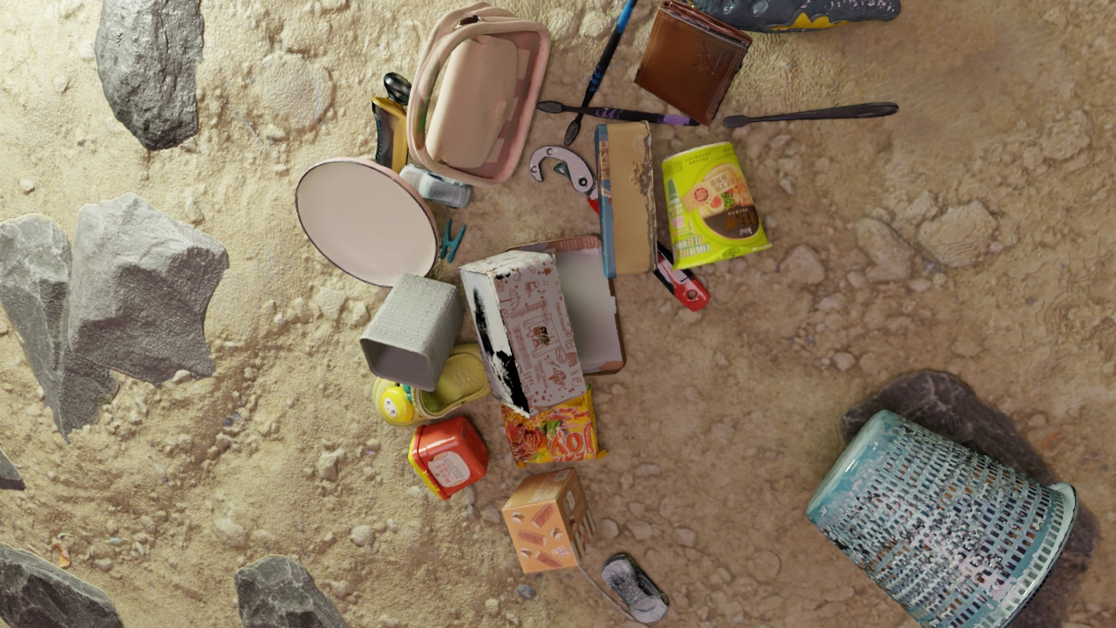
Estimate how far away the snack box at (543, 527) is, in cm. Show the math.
Edges: (533, 475), (564, 568)
Real size ≈ 12.7 cm
Size in the image = sqrt((564 - 533)^2 + (568 - 475)^2) = 98 px
Focal length ≈ 800 px
Depth = focal length * real size / size in the image = 800 * 12.7 / 98 = 103.7 cm
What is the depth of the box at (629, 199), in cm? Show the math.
Edges: (621, 122), (632, 275)
Real size ≈ 17.1 cm
Size in the image = sqrt((632 - 621)^2 + (275 - 122)^2) = 153 px
Depth = focal length * real size / size in the image = 800 * 17.1 / 153 = 89.4 cm
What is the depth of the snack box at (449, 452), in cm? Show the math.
Edges: (421, 425), (461, 490)
Real size ≈ 10.1 cm
Size in the image = sqrt((461 - 421)^2 + (490 - 425)^2) = 76 px
Depth = focal length * real size / size in the image = 800 * 10.1 / 76 = 106.3 cm
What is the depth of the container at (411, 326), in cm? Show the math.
Edges: (434, 279), (390, 380)
Real size ≈ 13.7 cm
Size in the image = sqrt((434 - 390)^2 + (380 - 279)^2) = 110 px
Depth = focal length * real size / size in the image = 800 * 13.7 / 110 = 99.6 cm
